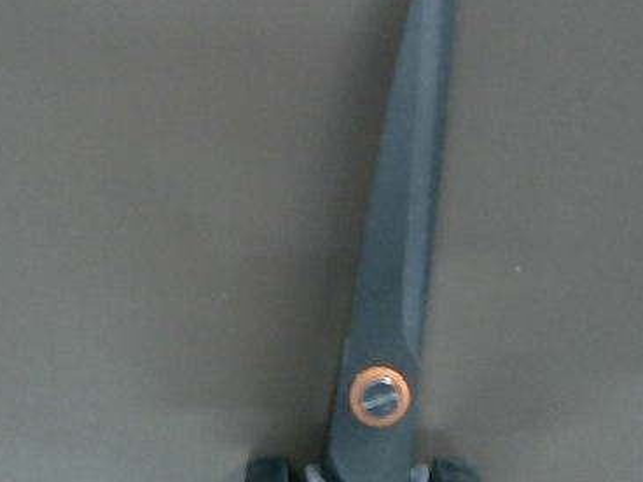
Operator: distance pixel 170,275 and pixel 367,0
A. 4 inches B. 5 inches C. 8 inches D. 2 inches
Robot: D. 2 inches
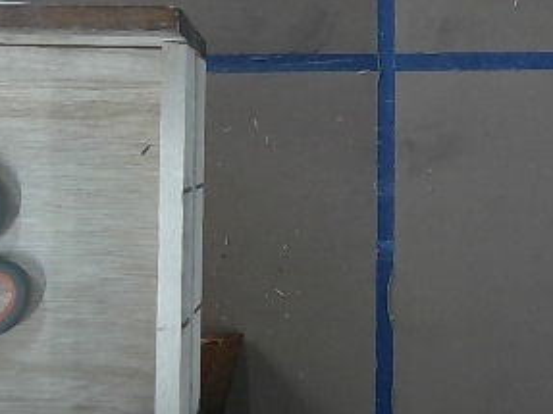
Operator: distance pixel 411,226 and pixel 26,52
A. 30 inches B. 53 inches C. 10 inches D. 17 inches
Robot: C. 10 inches
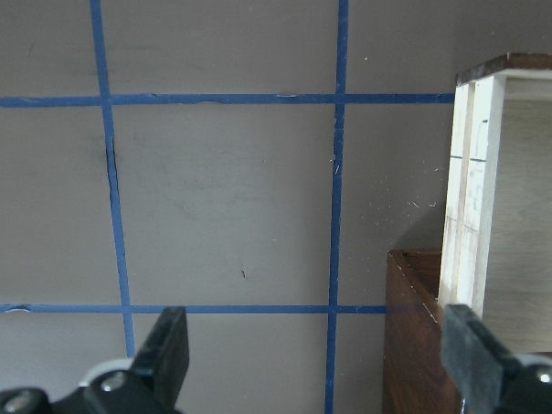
Operator: distance pixel 418,91 and pixel 327,182
A. 8 inches B. 3 inches C. 2 inches D. 5 inches
Robot: D. 5 inches
